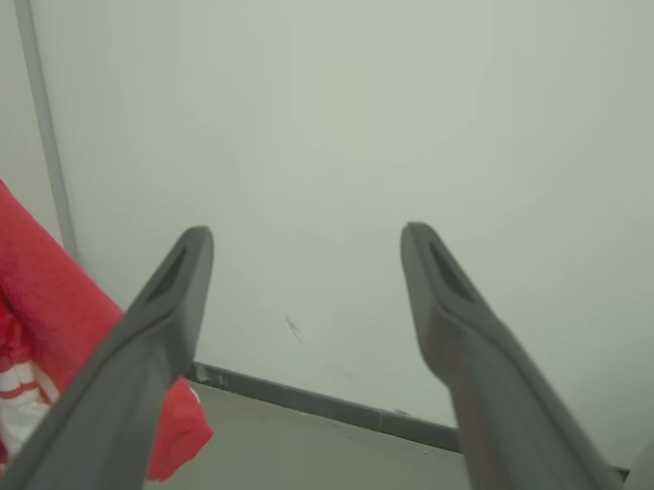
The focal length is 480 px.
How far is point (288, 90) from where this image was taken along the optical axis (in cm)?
72.5

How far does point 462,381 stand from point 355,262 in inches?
27.95

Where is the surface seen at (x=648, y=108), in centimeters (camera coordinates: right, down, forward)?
(36.9, -15.8, 58.4)

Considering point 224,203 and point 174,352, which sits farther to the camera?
point 224,203

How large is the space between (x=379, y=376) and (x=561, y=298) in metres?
0.33

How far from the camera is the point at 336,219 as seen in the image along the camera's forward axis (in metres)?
0.77

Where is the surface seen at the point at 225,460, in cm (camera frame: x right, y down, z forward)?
(-18.0, 38.4, 82.4)

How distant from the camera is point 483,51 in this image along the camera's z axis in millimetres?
621

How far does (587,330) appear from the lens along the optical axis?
2.320 ft

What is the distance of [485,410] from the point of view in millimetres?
69

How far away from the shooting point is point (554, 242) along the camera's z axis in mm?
675

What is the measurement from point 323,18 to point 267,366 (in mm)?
627

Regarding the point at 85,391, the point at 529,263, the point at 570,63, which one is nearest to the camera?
the point at 85,391

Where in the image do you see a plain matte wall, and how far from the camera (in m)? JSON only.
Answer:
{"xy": [436, 69], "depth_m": 0.647}

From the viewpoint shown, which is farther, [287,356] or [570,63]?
[287,356]

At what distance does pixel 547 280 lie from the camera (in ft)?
2.29

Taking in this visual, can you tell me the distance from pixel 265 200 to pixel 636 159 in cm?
51.5

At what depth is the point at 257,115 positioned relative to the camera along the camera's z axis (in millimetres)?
755
